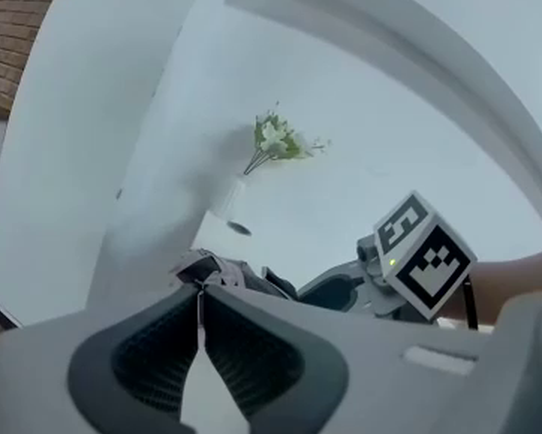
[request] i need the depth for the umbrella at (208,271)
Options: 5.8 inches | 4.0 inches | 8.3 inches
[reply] 8.3 inches
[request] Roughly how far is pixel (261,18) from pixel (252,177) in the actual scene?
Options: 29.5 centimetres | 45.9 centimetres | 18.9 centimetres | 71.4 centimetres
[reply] 45.9 centimetres
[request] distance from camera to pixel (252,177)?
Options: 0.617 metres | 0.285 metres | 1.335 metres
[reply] 0.617 metres
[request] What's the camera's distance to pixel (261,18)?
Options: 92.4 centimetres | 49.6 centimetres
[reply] 49.6 centimetres
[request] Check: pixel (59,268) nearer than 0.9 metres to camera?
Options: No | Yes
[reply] Yes
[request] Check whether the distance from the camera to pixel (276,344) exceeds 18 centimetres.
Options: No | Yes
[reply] No
